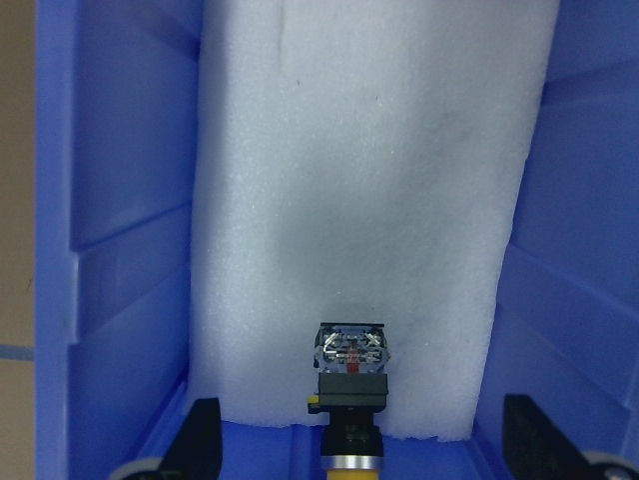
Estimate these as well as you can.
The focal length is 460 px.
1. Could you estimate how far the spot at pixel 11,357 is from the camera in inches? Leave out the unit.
11.5
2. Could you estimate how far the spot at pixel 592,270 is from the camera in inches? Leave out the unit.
6.9
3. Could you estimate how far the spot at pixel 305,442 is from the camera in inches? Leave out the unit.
10.2
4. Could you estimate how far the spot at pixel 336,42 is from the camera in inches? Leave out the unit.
9.0
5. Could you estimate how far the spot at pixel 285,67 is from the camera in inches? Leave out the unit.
9.0
